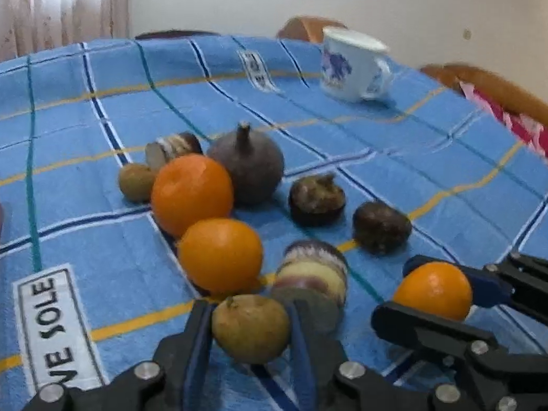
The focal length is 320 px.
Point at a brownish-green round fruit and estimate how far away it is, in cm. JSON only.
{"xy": [252, 328], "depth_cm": 10.4}
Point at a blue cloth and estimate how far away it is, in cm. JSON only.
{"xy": [53, 122], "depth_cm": 28.1}
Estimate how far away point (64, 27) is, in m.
1.288
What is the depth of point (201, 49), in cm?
39.3
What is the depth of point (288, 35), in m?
1.524
